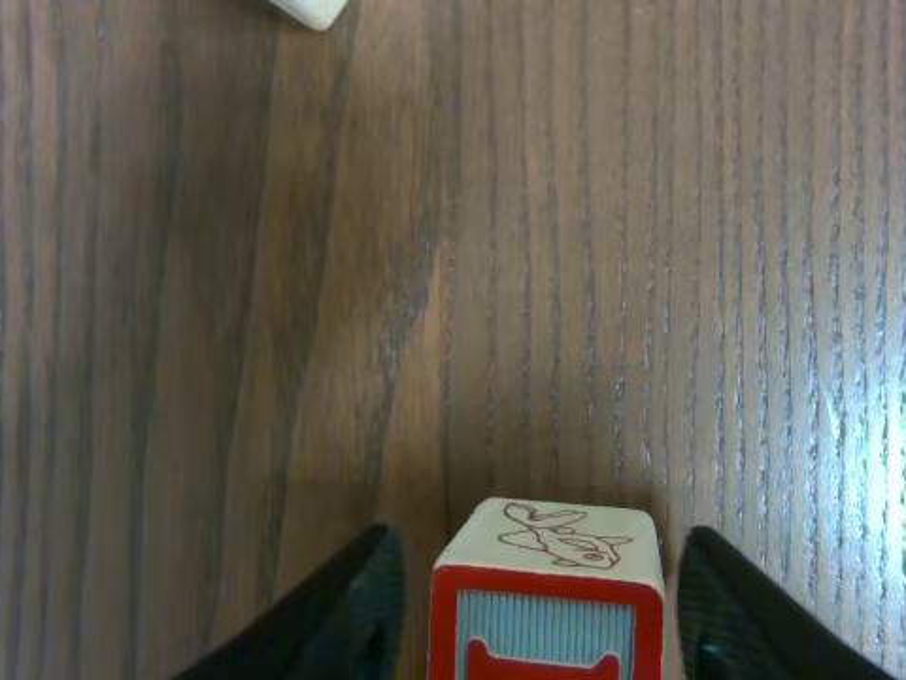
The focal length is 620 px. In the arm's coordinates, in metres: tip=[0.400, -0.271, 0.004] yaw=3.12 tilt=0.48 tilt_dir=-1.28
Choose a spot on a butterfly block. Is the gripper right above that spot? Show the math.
Butterfly block: pixel (550, 582)
Going straight down, the gripper lands at: (529, 558)
Gap right in the picture ≈ 0.006 m
Gap up in the picture ≈ 0.004 m
Picture right, in the arm's axes = (cos(yaw), sin(yaw)) = (cos(3.12), sin(3.12)) = (-1.000, 0.022)
Picture up, in the arm's axes = (-sin(yaw), cos(yaw)) = (-0.022, -1.000)
Move = gap right * picture right + gap up * picture up = 0.006 * (-1.000, 0.022) + 0.004 * (-0.022, -1.000) = (-0.006, -0.004) m
Goal = tip + move = (0.400, -0.271) + (-0.006, -0.004) = (0.394, -0.275) m
Length of the move = sqrt((-0.006)^2 + (-0.004)^2) = 0.007 m
Lined up (within 0.02 m)? 0.007 < 0.02, so yes
